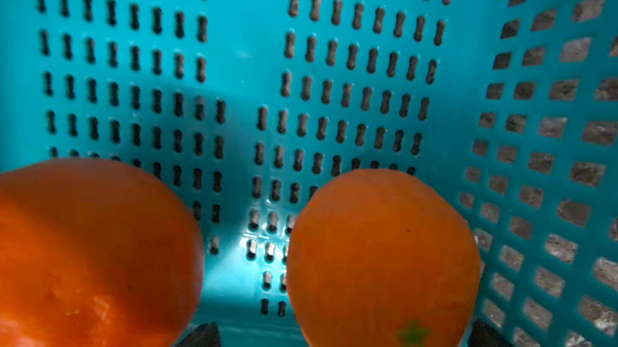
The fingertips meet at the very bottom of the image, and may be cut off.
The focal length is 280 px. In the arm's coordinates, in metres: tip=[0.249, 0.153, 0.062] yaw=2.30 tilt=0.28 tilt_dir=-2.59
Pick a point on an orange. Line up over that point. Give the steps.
Orange: pixel (78, 243)
Going straight down, the gripper lands at: (344, 336)
Offset right in the image ≈ -0.079 m
Offset up in the image ≈ 0.035 m
Image right, in the arm's axes = (cos(yaw), sin(yaw)) = (cos(2.30), sin(2.30)) = (-0.666, 0.746)
Image up, in the arm's axes = (-sin(yaw), cos(yaw)) = (-0.746, -0.666)
Move = offset right × image right + offset up × image up = -0.079 × (-0.666, 0.746) + 0.035 × (-0.746, -0.666) = (0.027, -0.082) m
New position = tip + move = (0.249, 0.153) + (0.027, -0.082) = (0.276, 0.071) m
Distance to move = √(0.027² + (-0.082)²) = 0.086 m
Lined up to begin with (within 0.02 m)? 0.086 ≥ 0.02, so no
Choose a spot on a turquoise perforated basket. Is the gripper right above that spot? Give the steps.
Turquoise perforated basket: pixel (520, 63)
Going straight down, the gripper lands at: (344, 336)
Offset right in the image ≈ 0.070 m
Offset up in the image ≈ 0.089 m
Image right, in the arm's axes = (cos(yaw), sin(yaw)) = (cos(2.30), sin(2.30)) = (-0.666, 0.746)
Image up, in the arm's axes = (-sin(yaw), cos(yaw)) = (-0.746, -0.666)
Move = offset right × image right + offset up × image up = 0.070 × (-0.666, 0.746) + 0.089 × (-0.746, -0.666) = (-0.113, -0.007) m
New position = tip + move = (0.249, 0.153) + (-0.113, -0.007) = (0.136, 0.146) m
Distance to move = √((-0.113)² + (-0.007)²) = 0.113 m
Lined up (within 0.02 m)? 0.113 ≥ 0.02, so no
